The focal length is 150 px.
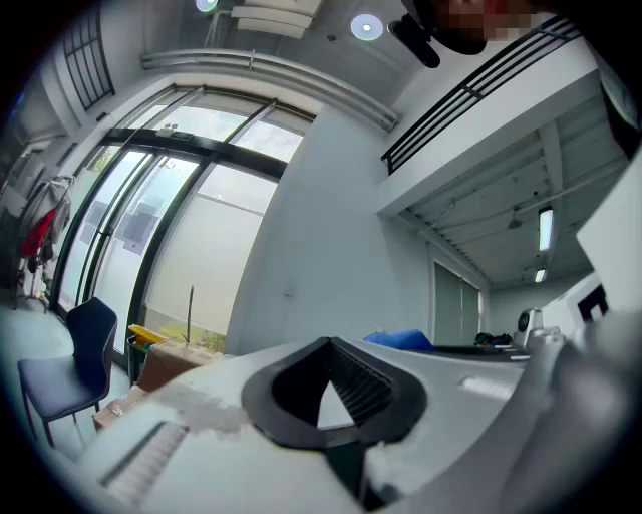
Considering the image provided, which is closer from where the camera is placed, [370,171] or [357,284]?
[357,284]

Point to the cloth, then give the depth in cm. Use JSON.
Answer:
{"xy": [401, 339], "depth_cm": 13.6}

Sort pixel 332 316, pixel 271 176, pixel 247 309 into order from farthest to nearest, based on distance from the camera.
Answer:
pixel 271 176 → pixel 332 316 → pixel 247 309

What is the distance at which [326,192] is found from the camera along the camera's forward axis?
1.46 m

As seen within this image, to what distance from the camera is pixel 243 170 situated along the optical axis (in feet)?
4.81

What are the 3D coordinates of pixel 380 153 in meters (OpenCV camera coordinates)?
(0.896, -1.773, 2.098)

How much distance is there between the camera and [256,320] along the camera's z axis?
0.97 metres

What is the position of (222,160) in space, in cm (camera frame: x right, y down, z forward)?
(-120.0, -117.4, 136.5)

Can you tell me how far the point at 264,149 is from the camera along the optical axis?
1.69 m

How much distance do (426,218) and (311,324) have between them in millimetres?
1990

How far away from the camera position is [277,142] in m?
1.82

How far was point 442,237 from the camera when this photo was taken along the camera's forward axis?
2.05 m

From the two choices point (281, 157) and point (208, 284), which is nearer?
point (208, 284)

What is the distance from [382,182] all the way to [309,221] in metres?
1.13

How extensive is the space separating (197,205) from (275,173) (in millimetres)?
901

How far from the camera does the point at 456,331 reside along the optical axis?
2.09 meters

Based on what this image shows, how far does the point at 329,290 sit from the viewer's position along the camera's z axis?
123.7 centimetres

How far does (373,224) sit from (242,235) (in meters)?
1.36
